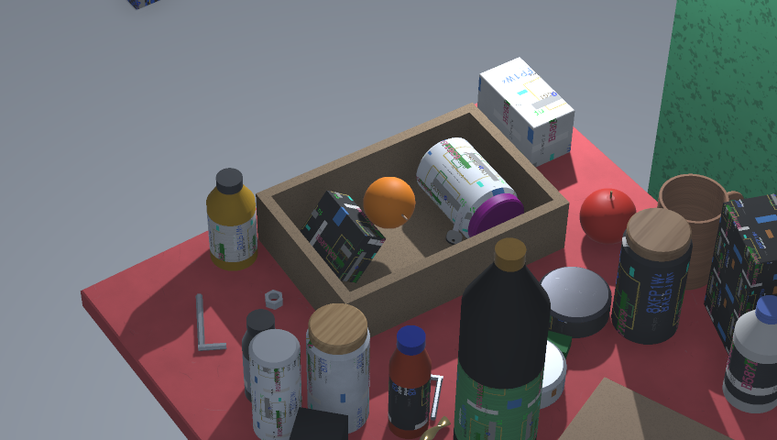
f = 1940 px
Input: What's the distance to the key near <454, 232> from the camera position, in metres?
Output: About 2.2 meters from the camera.
Input: Planning a pinch grasp: is the jar near <466, 187> narrower than the 0.17 meters finger gap?
Output: yes
Input: i need the depth for the bottle near <501, 350>
(Unit: metres)
Output: 1.9 meters.
